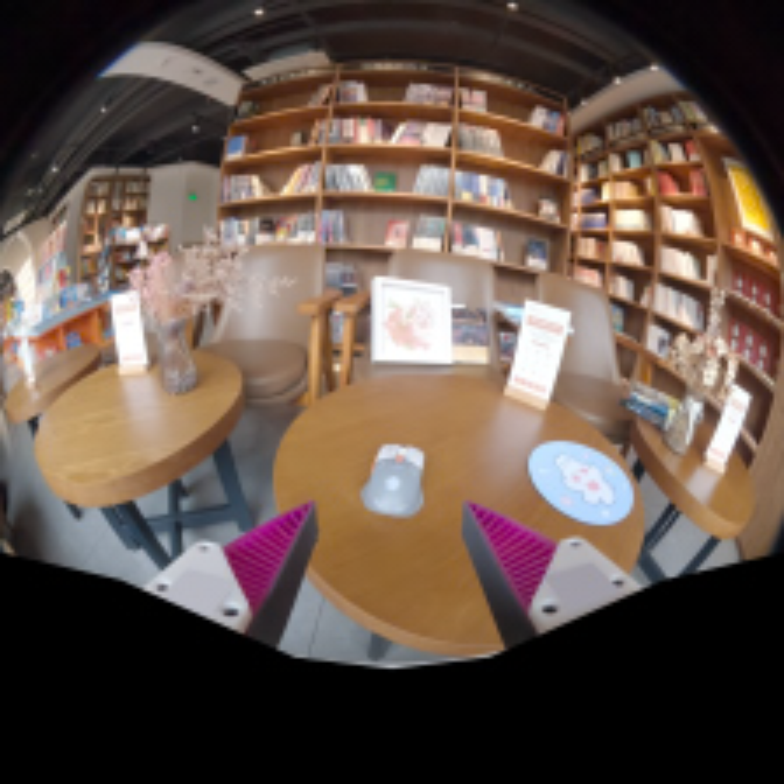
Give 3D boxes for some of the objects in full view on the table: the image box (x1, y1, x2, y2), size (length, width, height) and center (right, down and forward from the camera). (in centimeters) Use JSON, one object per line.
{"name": "gray computer mouse", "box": [360, 458, 424, 518], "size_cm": [6.6, 5.2, 4.3], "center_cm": [0.3, 11.5, 33.8]}

